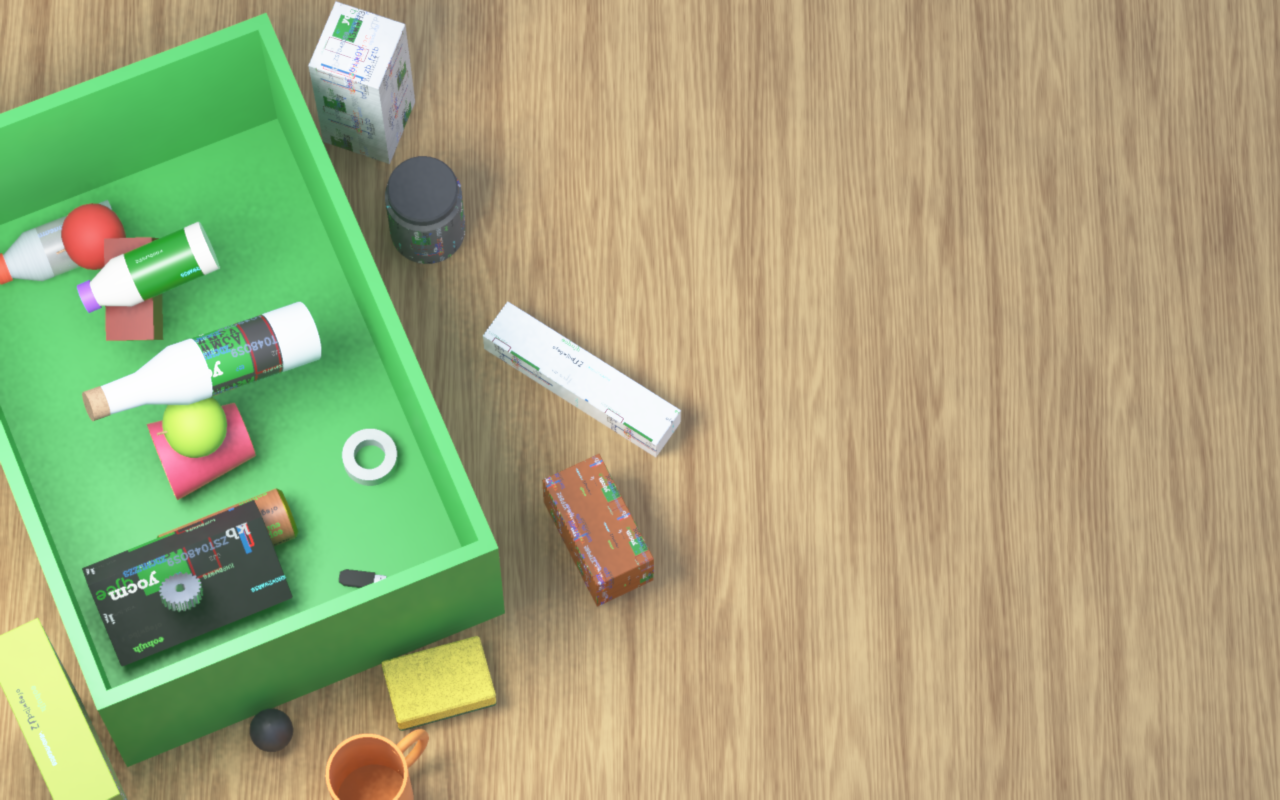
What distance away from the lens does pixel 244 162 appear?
12.688ft

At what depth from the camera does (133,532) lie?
3.733 m

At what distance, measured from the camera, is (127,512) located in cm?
374.0

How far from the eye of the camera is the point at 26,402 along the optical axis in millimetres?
3779

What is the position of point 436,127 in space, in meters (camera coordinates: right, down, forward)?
(-0.212, -0.283, 3.885)

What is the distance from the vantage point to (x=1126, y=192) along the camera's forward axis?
12.678ft

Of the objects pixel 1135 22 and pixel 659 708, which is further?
pixel 1135 22

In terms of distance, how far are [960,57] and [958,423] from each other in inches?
15.98

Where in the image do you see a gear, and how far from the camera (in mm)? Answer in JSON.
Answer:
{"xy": [181, 592], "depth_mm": 3608}

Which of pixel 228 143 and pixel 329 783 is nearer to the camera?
pixel 329 783

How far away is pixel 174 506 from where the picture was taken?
3.743 metres

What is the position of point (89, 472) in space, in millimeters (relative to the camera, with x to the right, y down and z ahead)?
(-553, 73, 3754)

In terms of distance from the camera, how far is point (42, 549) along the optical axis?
350.0cm

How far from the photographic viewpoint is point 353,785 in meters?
3.647

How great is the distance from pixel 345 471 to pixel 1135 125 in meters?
0.897

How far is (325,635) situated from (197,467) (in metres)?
0.262

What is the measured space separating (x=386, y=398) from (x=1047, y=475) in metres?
0.672
